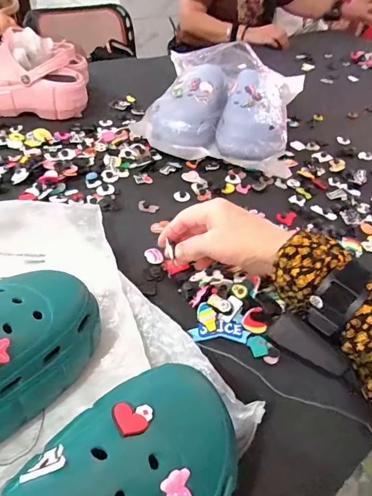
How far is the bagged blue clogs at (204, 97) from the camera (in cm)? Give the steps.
Opposite edges: (130, 125), (280, 156)
Actual size ≈ 29.6 cm
Size in pixels = √((280 − 130)² + (156 − 125)²) = 153 px
Focal length ≈ 390 px
Distance from the camera = focal length × actual size ÷ size in pixels = 390 × 29.6 ÷ 153 = 75.5 cm
